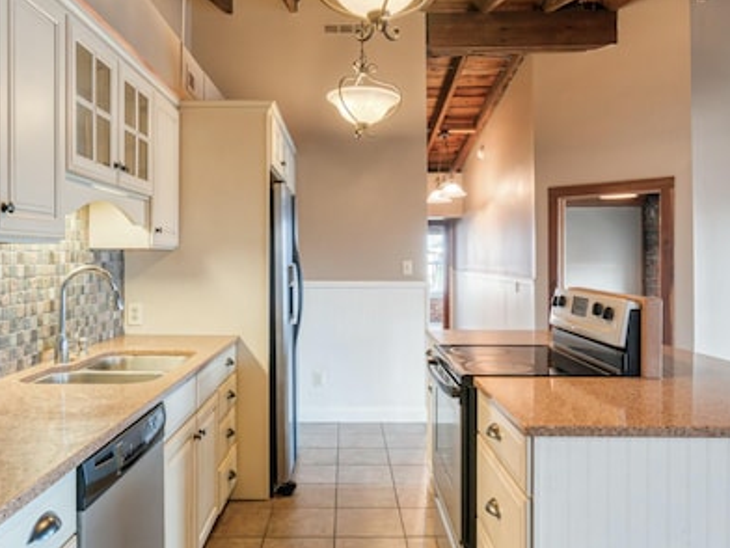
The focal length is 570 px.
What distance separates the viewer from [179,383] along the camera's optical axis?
6.39ft

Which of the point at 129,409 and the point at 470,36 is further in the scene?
the point at 470,36

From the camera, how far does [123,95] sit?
6.93 ft

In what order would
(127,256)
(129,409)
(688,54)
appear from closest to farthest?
1. (129,409)
2. (127,256)
3. (688,54)

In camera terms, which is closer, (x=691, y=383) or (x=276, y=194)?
(x=691, y=383)

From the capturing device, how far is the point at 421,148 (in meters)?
4.41

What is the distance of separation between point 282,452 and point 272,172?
1.52 metres

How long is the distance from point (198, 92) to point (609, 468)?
304cm

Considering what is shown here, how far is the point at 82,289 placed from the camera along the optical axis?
2.40 metres

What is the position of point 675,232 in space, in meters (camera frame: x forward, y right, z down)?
(4.26, 2.17, -0.31)

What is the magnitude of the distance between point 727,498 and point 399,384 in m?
2.96

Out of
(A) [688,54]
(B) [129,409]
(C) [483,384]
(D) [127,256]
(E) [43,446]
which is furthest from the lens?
(A) [688,54]

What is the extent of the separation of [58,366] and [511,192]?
16.1 feet

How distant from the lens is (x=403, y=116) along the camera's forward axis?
436 cm

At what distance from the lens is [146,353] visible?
246cm

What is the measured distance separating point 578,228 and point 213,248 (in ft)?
12.6

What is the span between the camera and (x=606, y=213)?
5580 mm

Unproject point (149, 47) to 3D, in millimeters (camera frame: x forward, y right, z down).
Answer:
(2812, -1130, -1189)

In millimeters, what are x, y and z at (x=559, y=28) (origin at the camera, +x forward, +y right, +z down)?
(4590, 1523, -1949)

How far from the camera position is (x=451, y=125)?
7665mm

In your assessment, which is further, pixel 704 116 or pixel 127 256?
pixel 704 116

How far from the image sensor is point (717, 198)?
4.17 m

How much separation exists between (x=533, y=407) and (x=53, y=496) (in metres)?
1.23
